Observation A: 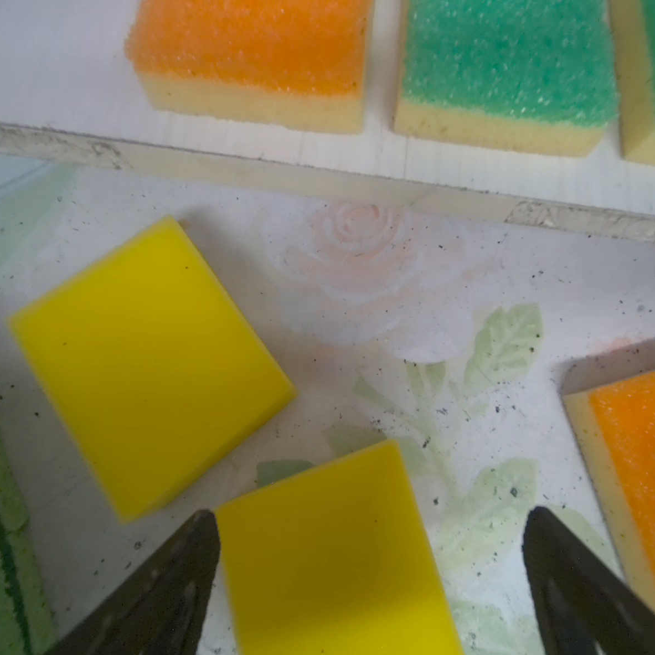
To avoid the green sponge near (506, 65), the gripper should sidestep left.
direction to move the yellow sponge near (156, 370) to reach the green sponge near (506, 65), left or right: right
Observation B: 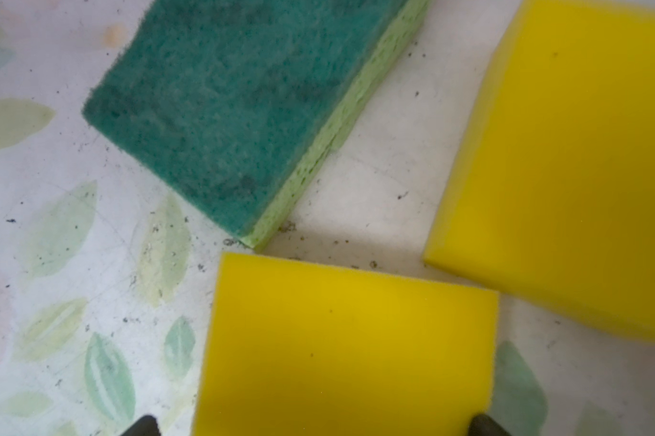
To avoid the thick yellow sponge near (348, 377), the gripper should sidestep left.
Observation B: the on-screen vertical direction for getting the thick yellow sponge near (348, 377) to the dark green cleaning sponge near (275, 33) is up
